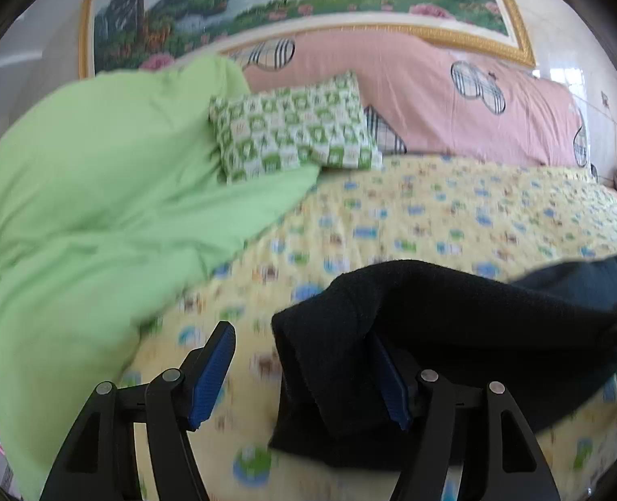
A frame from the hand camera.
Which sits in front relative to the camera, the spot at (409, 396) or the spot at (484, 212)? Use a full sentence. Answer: Comparing how far the spot at (409, 396) and the spot at (484, 212) are from the camera, the nearer is the spot at (409, 396).
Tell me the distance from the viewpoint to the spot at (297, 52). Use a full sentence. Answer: The camera is separated from the spot at (297, 52) by 50.8 centimetres.
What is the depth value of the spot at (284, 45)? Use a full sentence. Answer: Seen from the camera, the spot at (284, 45) lies at a depth of 50.3 centimetres.
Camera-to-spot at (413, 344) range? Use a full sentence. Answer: From the viewpoint of this photo, the spot at (413, 344) is 10.9 centimetres away.
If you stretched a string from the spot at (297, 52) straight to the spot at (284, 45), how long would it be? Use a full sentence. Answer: A straight line from the spot at (297, 52) to the spot at (284, 45) would be 4.3 centimetres long.
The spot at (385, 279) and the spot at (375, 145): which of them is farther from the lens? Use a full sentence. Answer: When the spot at (385, 279) and the spot at (375, 145) are compared by camera distance, the farther is the spot at (375, 145).
